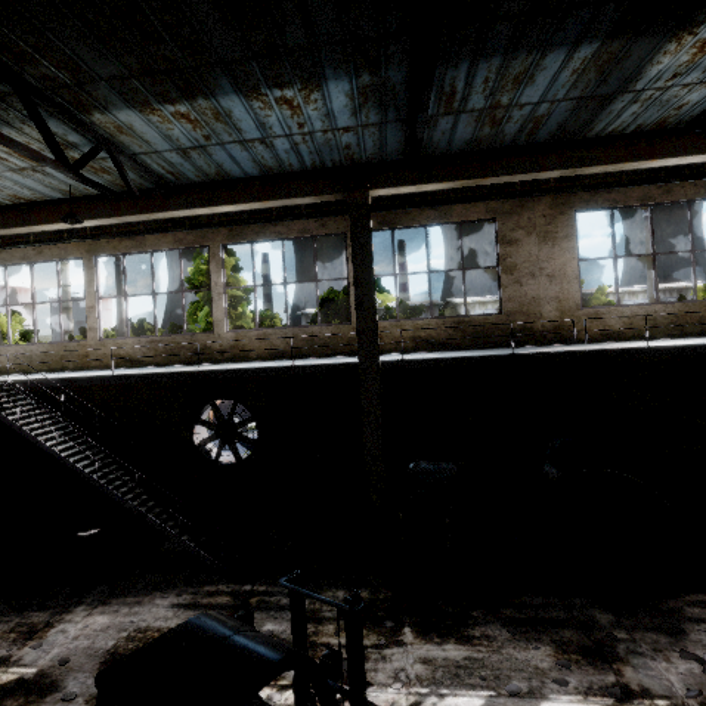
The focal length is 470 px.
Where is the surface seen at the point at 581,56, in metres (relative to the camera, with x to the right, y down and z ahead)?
(4.22, -5.55, 8.92)

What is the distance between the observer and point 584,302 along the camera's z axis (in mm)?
26692

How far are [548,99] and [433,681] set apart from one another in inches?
438

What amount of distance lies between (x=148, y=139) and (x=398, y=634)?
11270 mm

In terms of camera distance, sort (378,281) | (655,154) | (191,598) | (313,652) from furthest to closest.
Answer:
(378,281), (655,154), (191,598), (313,652)

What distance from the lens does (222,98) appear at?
29.8 feet

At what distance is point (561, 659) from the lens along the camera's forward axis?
7.06m

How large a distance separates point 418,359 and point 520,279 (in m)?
4.30

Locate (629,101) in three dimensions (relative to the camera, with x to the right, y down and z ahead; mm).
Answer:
(6184, -5709, 10899)

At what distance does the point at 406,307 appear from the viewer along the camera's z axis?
1110 inches

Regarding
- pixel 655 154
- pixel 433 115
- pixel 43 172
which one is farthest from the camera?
pixel 43 172

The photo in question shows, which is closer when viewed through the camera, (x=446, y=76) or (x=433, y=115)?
(x=446, y=76)

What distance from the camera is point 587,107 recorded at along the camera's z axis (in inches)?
433

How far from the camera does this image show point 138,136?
1036 centimetres

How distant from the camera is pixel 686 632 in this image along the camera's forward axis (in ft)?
25.0

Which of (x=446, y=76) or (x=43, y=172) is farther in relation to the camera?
(x=43, y=172)

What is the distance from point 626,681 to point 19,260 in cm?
1746

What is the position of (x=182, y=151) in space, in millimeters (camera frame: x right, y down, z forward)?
(-4312, -5103, 11343)

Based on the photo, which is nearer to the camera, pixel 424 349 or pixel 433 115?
pixel 433 115

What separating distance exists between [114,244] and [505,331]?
11764mm

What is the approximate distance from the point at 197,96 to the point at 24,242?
893 cm

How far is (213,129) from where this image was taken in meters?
10.3

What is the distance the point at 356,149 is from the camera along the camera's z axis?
12.2 meters
